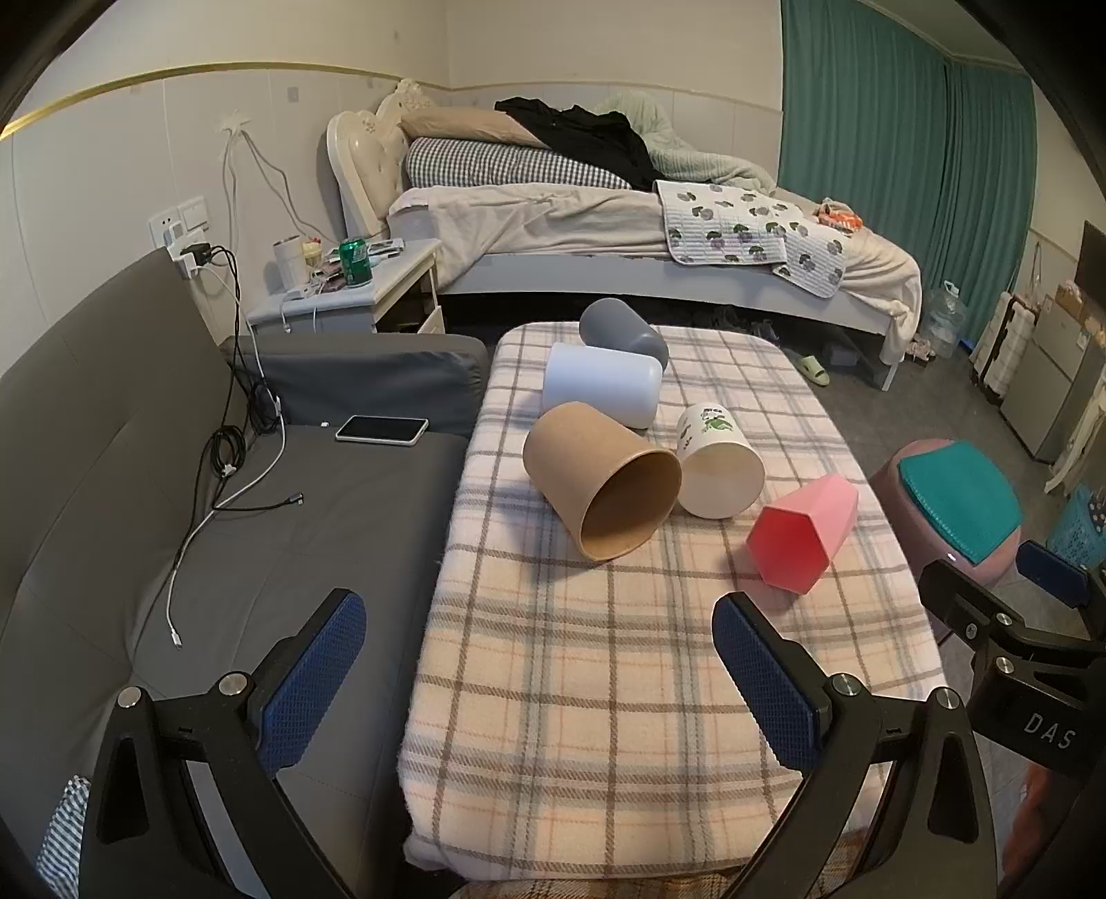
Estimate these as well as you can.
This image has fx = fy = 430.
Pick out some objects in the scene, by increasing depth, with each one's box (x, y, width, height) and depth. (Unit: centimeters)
- pink hexagonal cup: [747, 474, 112, 120], 23.9 cm
- white paper cup: [676, 404, 89, 115], 28.9 cm
- brown paper cup: [523, 402, 159, 160], 33.3 cm
- white plastic cup: [543, 342, 120, 87], 35.7 cm
- gray cup: [579, 297, 90, 73], 43.3 cm
- smartphone: [335, 415, 94, 31], 70.8 cm
- green soda can: [339, 238, 33, 48], 79.7 cm
- white plastic cup: [274, 235, 36, 55], 82.9 cm
- white nightstand: [247, 239, 198, 94], 98.4 cm
- green slipper: [783, 349, 47, 38], 136.1 cm

